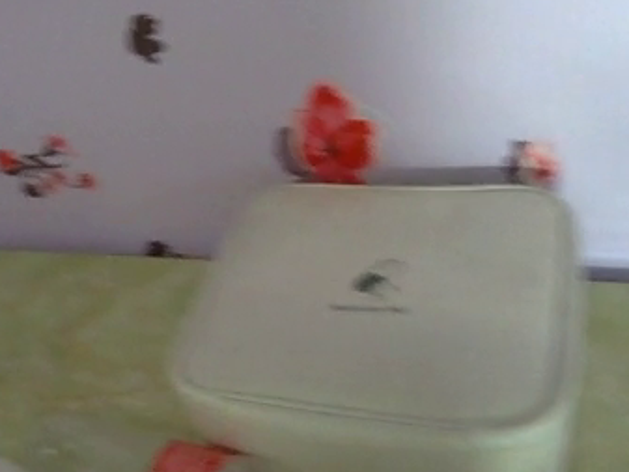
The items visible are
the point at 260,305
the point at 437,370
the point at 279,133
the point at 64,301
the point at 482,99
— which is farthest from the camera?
the point at 64,301

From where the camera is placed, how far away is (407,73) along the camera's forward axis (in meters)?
0.557

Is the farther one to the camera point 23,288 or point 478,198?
point 23,288

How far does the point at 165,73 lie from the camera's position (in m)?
0.609

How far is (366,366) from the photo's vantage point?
0.457 meters

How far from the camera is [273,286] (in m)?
0.529

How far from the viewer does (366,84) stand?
1.873 ft

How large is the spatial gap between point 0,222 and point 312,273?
435 mm

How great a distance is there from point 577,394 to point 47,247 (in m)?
0.562

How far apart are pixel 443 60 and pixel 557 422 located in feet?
0.876

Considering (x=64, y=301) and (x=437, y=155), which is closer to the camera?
(x=437, y=155)

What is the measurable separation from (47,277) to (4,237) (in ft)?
0.371

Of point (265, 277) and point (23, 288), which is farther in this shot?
point (23, 288)

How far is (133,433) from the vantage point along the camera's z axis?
548 mm

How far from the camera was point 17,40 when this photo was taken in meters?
0.624

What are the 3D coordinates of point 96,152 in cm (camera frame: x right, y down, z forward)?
(-20.8, -8.0, 68.4)

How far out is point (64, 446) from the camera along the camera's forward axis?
1.722 feet

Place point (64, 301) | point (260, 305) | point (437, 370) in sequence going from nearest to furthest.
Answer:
point (437, 370)
point (260, 305)
point (64, 301)

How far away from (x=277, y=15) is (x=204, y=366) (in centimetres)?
26.4

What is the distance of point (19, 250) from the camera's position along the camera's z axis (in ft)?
2.563

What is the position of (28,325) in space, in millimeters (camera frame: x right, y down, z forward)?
(-278, 87, 680)

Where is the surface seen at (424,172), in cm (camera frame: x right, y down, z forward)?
(8.7, -5.0, 60.8)

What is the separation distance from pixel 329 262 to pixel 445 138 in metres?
0.137
